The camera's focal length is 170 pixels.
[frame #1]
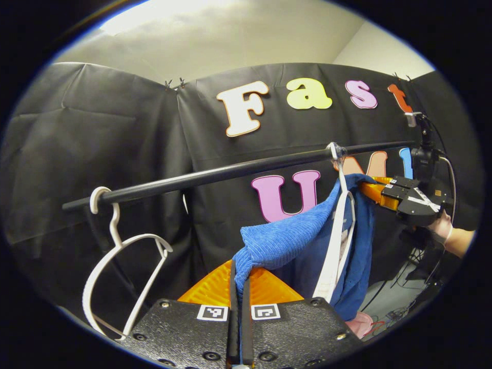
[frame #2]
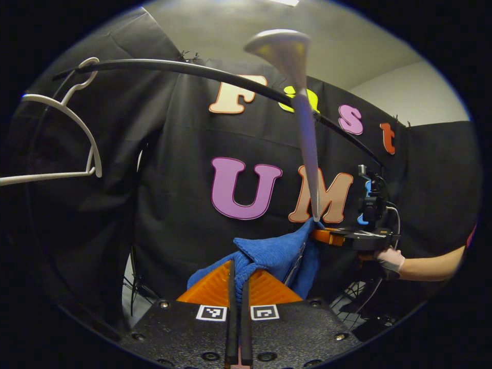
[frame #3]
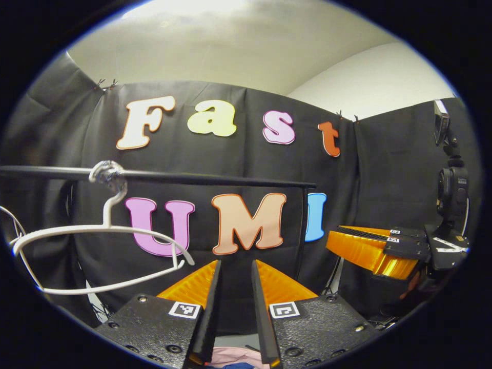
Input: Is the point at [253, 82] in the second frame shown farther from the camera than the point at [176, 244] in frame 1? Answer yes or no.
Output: No
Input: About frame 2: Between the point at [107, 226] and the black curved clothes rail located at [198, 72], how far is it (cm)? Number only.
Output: 67.8
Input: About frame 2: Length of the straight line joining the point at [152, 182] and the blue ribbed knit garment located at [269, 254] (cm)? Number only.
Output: 69.3
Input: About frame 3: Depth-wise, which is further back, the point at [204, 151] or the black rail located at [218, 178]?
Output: point at [204, 151]
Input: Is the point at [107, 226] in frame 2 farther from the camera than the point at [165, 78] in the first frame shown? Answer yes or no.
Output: No
